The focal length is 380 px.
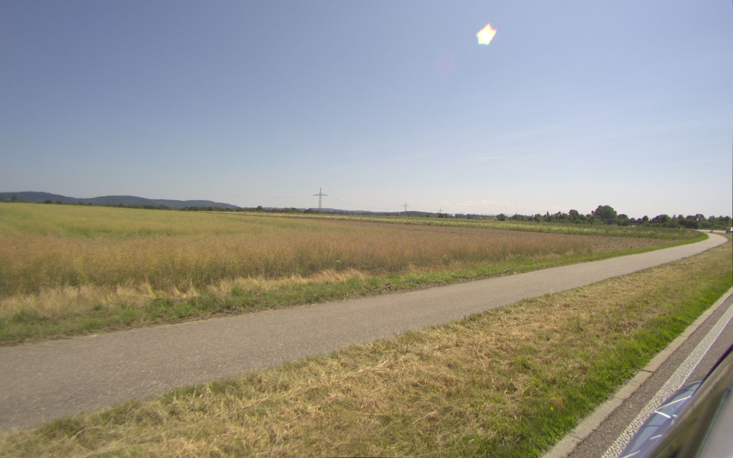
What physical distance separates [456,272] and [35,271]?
1106 centimetres

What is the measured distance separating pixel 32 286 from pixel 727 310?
12.8 meters

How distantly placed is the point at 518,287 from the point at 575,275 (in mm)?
4072

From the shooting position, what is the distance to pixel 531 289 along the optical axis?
10937 millimetres

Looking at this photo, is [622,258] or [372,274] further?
[622,258]

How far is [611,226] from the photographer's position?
224ft

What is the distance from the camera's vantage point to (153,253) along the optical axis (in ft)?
29.4

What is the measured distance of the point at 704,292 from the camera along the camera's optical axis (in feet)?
27.3

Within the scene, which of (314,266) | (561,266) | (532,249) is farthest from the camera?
(532,249)

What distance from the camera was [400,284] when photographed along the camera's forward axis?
415 inches

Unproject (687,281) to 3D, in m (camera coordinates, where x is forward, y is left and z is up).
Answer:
(10.29, -8.84, -1.48)

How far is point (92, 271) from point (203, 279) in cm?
227

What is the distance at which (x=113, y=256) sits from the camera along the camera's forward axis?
7.70m

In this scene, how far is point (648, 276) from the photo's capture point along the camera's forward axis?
12.8m

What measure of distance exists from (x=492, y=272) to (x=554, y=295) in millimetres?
4748

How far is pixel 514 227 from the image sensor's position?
7276 cm

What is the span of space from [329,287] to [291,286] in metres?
0.94

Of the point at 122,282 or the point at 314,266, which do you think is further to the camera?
the point at 314,266

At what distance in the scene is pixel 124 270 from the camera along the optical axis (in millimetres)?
8805

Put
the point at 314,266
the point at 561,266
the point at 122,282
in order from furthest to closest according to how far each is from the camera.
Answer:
1. the point at 561,266
2. the point at 314,266
3. the point at 122,282

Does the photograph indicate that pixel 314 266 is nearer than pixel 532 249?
Yes

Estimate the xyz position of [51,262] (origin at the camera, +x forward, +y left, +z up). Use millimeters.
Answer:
(7317, 5994, -712)

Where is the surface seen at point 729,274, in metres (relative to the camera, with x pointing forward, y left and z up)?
(11.51, -11.19, -1.48)
